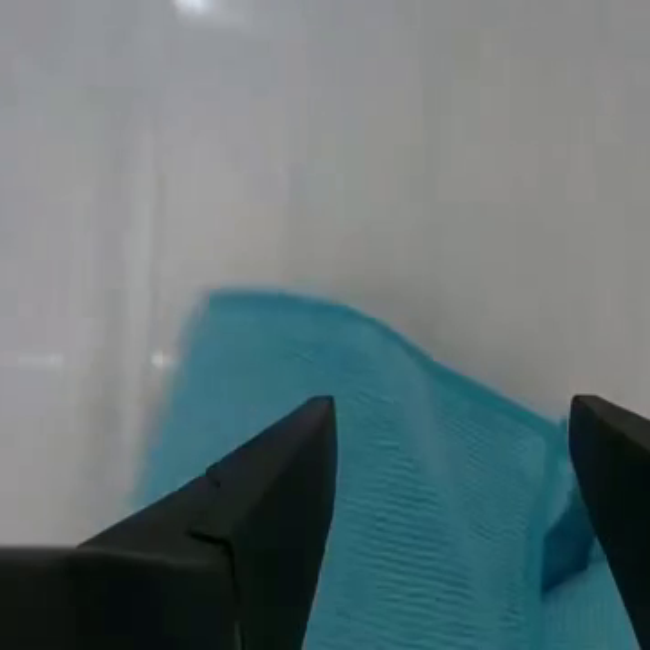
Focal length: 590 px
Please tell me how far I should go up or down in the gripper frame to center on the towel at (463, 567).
down 6.4 cm
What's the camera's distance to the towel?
around 16.5 cm
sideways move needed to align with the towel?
right 0.8 cm
